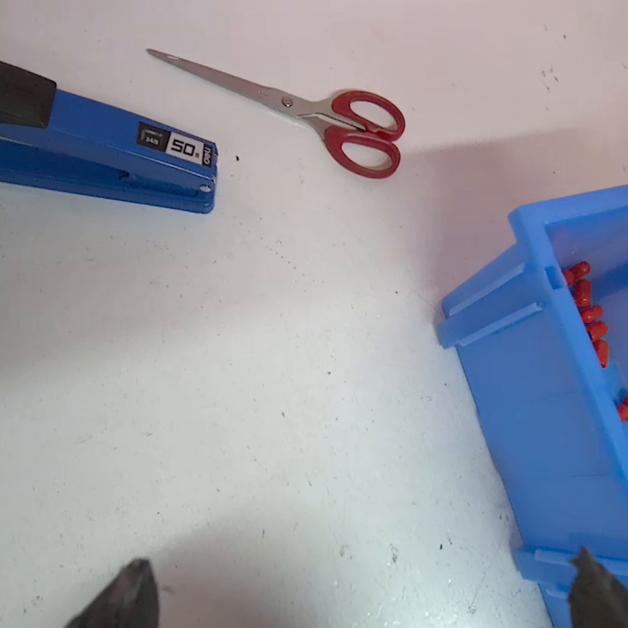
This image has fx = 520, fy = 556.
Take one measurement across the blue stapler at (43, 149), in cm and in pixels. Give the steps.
True size: about 5.4 cm
Opposite edges: (34, 185), (60, 90)
Size in pixels = sqrt((60 - 34)^2 + (185 - 90)^2) = 98 px
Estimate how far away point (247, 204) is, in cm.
33.3
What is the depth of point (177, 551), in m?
0.259
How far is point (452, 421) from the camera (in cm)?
33.2
